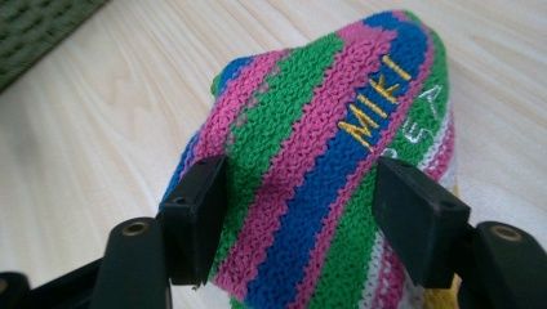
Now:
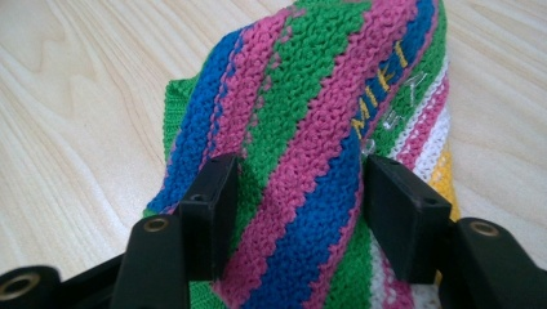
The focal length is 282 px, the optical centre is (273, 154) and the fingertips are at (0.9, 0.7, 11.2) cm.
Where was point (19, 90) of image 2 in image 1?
[100, 119]
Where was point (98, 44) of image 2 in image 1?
[153, 81]
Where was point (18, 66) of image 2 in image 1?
[99, 99]
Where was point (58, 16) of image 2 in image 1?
[126, 58]
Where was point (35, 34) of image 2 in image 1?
[110, 73]
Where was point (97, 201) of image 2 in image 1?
[151, 207]
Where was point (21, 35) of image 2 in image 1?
[100, 74]
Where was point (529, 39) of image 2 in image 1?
[526, 71]
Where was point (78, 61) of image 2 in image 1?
[138, 95]
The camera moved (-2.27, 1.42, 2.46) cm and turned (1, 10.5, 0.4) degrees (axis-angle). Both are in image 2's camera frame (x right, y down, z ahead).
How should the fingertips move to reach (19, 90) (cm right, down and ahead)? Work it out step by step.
Match in image 1: (100, 119)
Lens distortion: small
With the camera's turn undone = (100, 119) rotated by (-1, -10.5, -0.4) degrees = (19, 121)
Parallax in y = 121 − 90 = 31 px
Pixels from centre = 121 − 154 = -33 px
Depth = (focal length × move down − pixels from centre × move ahead) ÷ parallax = (282 × 1.42 − (-33) × 2.46) ÷ 31 = (400.44 − (-81.18)) ÷ 31 = 481.62 ÷ 31 = 15.5 cm
Right of the camera = (x − centre x) × depth ÷ focal length = (19 − 273) × 15.5 ÷ 282 = -14.0 cm
Down from the camera = (y − centre y) × depth ÷ focal length = (90 − 154) × 15.5 ÷ 282 = -3.5 cm
From the fingertips = (right, down, depth) − fingertips = (-14.0, -3.5, 15.5) − (0.9, 0.7, 11.2) = (-14.9, -4.2, 4.3) cm
Would closing now pinch that exact spot? no
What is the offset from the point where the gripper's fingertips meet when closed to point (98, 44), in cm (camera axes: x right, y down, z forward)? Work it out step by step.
Match in image 1: (153, 81)
Lens distortion: small
With the camera's turn undone = (153, 81) rotated by (-1, -10.5, -0.4) degrees = (86, 80)
Parallax in y = 80 − 44 = 36 px
Pixels from centre = 80 − 154 = -74 px
Depth = (focal length × move down − pixels from centre × move ahead) ÷ parallax = (282 × 1.42 − (-74) × 2.46) ÷ 36 = (400.44 − (-182.04)) ÷ 36 = 582.48 ÷ 36 = 16.2 cm
Right of the camera ≈ -10.2 cm
Down from the camera ≈ -6.4 cm
From the fingertips = (right, down, depth) − fingertips = (-10.2, -6.4, 16.2) − (0.9, 0.7, 11.2) = (-11.1, -7.1, 5.0) cm
Would closing now pinch that exact spot? no
